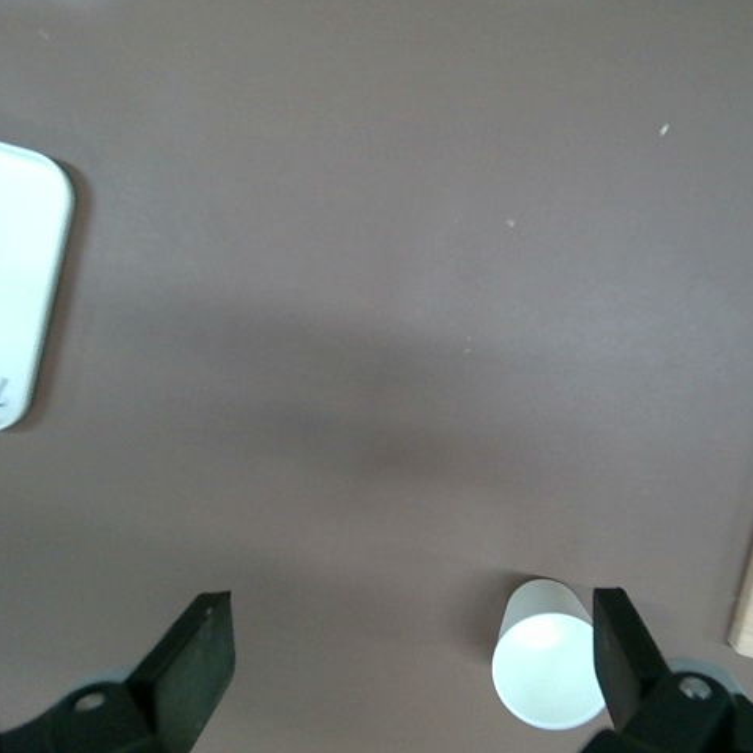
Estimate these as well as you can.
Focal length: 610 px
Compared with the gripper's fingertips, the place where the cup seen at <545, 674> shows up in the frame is lower.
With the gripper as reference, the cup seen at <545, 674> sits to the right.
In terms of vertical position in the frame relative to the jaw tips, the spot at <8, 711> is further down.
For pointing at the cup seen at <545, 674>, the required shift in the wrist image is down.
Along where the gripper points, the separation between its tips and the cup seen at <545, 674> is 23.8 cm.
